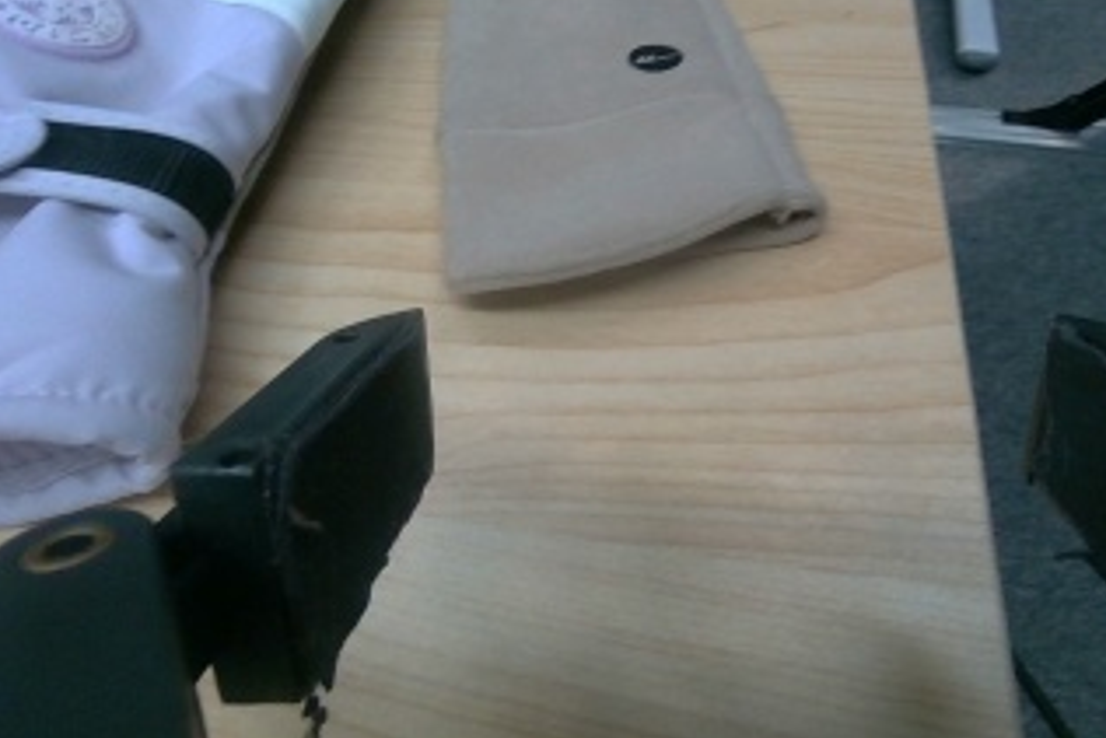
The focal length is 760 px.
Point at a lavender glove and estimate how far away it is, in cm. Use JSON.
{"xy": [120, 26], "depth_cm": 17.3}
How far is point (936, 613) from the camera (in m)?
0.118
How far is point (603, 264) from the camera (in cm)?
15.5
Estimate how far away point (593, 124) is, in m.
0.187
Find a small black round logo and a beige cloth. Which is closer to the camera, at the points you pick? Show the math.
Small black round logo: pixel (652, 57), depth: about 20.4 cm
Beige cloth: pixel (621, 159), depth: about 17.7 cm
Depths: 17.7 < 20.4
Answer: beige cloth
